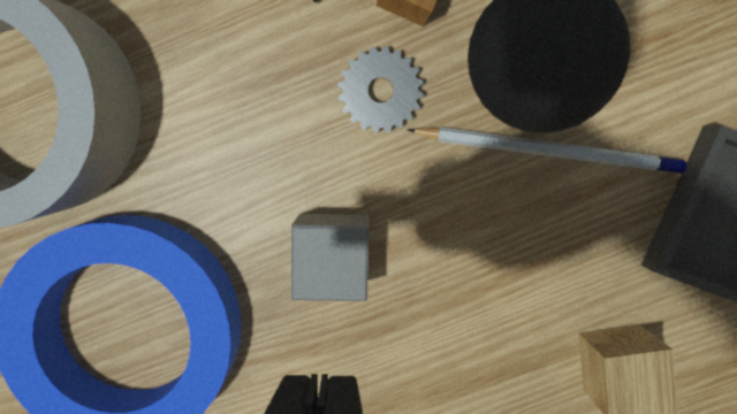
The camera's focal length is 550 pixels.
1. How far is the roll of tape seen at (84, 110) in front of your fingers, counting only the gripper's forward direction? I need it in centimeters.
10 centimeters.
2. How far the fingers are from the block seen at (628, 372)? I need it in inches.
7 inches.
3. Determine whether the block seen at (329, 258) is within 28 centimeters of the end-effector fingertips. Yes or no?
Yes
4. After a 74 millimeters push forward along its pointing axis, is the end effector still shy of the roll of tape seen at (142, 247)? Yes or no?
Yes
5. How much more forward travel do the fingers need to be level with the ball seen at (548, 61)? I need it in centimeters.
Close to 8 centimeters.
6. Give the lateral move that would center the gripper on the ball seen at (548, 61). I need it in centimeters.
Maybe 8 centimeters to the right.
